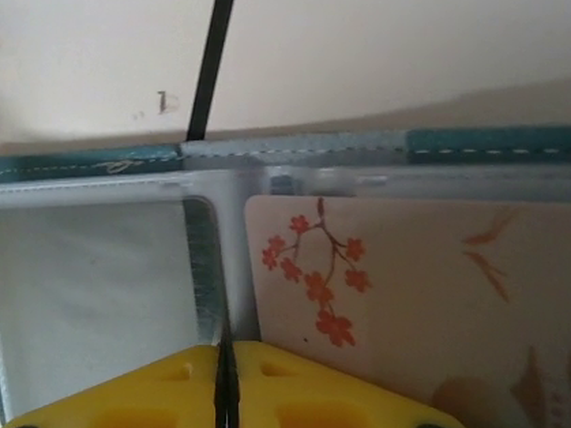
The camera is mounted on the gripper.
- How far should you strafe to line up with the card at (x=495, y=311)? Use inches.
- About 1.5 inches to the right.
